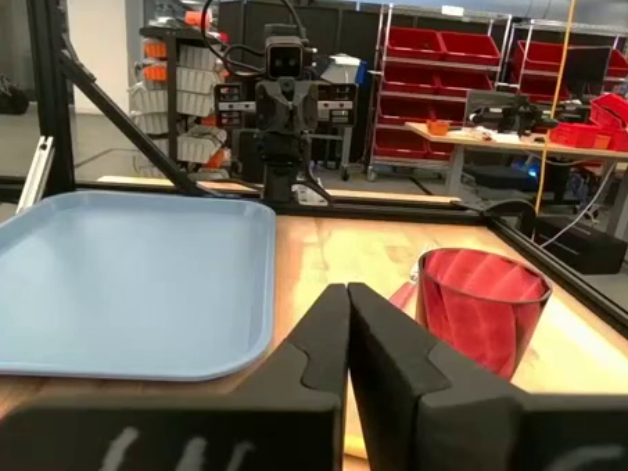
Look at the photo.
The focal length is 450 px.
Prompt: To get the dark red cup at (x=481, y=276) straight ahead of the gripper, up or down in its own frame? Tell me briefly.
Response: Move down.

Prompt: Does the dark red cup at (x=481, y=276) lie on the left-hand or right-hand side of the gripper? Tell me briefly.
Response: Going by the photo, right.

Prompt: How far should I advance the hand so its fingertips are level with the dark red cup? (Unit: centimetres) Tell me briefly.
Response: Still 21.0cm.

